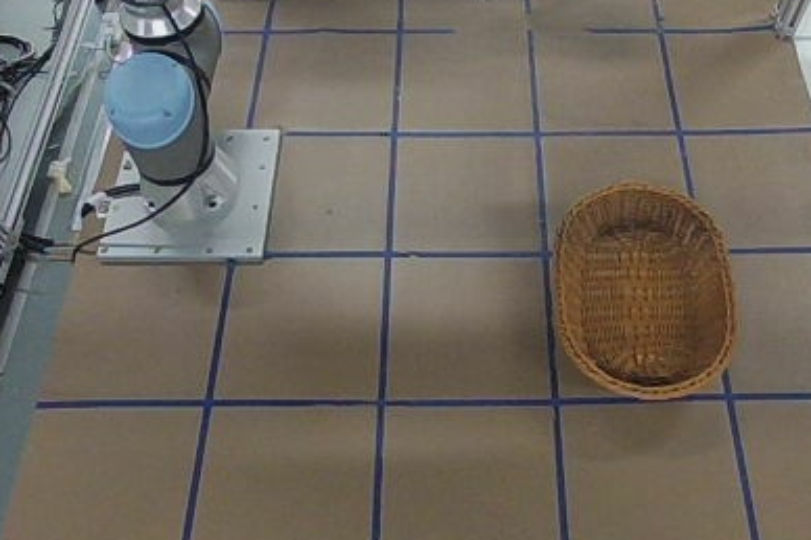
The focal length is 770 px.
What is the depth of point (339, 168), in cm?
126.3
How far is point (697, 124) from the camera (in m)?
1.302
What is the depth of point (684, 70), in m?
1.364
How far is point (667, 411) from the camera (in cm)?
105.4
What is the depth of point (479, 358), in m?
1.095
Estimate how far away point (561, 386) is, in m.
1.073
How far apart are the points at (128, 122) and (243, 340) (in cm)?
33.3
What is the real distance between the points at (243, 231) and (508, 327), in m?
0.435
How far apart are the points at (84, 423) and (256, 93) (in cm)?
62.3
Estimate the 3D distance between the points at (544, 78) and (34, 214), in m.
1.546
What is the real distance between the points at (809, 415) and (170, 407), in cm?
87.3
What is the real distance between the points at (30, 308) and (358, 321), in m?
1.361
